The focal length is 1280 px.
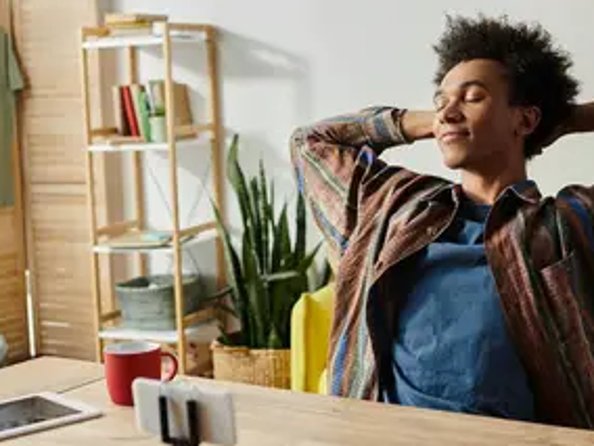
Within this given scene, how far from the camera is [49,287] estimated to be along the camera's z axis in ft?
17.1

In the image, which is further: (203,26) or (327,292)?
(203,26)

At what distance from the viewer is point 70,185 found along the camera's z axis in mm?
5071

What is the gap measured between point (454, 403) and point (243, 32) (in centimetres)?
294

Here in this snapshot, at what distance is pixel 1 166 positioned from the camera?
5.05m

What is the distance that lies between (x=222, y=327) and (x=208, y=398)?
11.6 feet

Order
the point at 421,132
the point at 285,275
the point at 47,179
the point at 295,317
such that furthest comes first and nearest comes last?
the point at 47,179
the point at 285,275
the point at 295,317
the point at 421,132

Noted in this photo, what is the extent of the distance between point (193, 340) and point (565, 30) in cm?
187

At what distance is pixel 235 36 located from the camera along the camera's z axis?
187 inches

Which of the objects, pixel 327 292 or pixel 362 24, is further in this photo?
pixel 362 24

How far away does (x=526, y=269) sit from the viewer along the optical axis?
6.61ft

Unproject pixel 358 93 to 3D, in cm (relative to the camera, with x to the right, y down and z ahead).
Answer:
(22, -46, 453)

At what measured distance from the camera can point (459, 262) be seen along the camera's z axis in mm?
2074

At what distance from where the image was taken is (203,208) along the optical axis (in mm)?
4948

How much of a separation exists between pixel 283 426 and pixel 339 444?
0.39 ft

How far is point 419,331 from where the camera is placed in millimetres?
2054

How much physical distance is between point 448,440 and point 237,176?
2952 millimetres

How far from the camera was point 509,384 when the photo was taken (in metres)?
1.98

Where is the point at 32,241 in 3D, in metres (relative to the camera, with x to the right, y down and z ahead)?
(-1.09, 0.08, 5.21)

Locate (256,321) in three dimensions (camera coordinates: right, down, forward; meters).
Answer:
(-0.14, 0.34, 4.44)

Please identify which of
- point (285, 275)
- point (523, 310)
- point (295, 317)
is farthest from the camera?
point (285, 275)

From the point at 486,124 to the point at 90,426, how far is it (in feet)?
2.82

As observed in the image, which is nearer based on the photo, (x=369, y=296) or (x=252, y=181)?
(x=369, y=296)
